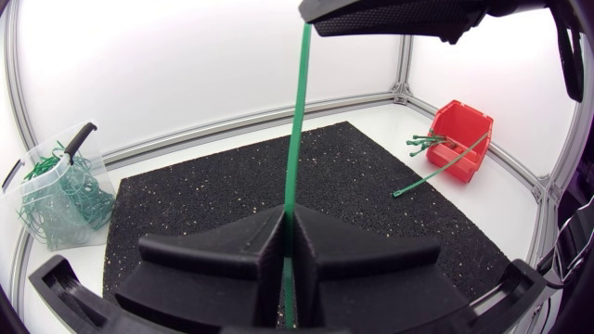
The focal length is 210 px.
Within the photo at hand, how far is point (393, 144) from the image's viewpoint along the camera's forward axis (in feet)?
1.62

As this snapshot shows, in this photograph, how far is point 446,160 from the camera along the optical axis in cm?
35.1

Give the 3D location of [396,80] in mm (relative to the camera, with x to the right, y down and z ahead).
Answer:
(441, -289, 741)

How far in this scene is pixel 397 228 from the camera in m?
0.28

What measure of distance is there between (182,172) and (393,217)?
16.00 inches

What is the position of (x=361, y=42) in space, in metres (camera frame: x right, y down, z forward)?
(0.243, -0.363, 0.604)

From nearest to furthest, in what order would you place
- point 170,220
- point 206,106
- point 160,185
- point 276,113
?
point 170,220 → point 160,185 → point 206,106 → point 276,113

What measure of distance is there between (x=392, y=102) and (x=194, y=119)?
70.7cm

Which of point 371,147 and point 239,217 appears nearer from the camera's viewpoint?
point 239,217

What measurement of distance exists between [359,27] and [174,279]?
0.12 m

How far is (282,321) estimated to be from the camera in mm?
176

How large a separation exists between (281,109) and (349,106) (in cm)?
23.8

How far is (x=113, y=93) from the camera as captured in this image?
0.38m

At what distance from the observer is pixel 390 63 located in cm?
69.7

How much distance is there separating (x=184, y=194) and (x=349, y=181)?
303mm

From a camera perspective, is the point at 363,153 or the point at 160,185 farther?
the point at 363,153

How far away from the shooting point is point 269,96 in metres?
0.58

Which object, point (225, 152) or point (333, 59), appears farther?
point (333, 59)

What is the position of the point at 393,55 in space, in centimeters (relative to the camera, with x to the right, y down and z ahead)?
(41.0, -37.3, 68.3)

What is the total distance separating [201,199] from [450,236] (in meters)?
0.42

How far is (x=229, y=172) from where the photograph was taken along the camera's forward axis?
1.314ft

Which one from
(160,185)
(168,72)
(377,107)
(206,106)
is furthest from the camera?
(377,107)

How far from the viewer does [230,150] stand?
0.46 meters
